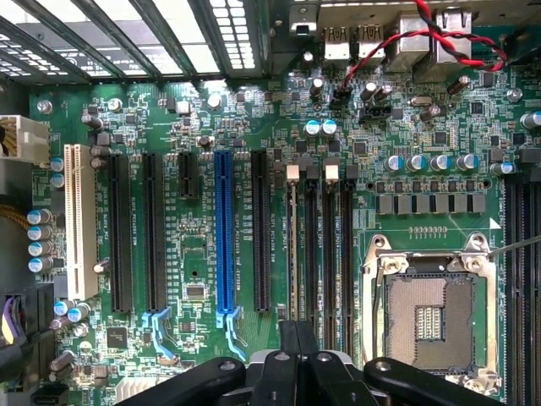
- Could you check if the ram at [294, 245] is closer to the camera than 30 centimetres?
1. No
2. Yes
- 2
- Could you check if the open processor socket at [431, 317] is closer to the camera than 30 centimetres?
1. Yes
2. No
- 1
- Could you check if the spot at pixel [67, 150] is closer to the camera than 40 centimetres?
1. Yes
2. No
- 1
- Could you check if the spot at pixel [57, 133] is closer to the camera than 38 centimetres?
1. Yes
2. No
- 1
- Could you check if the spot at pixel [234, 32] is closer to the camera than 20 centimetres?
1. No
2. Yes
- 2
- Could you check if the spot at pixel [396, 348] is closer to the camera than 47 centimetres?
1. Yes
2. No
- 1
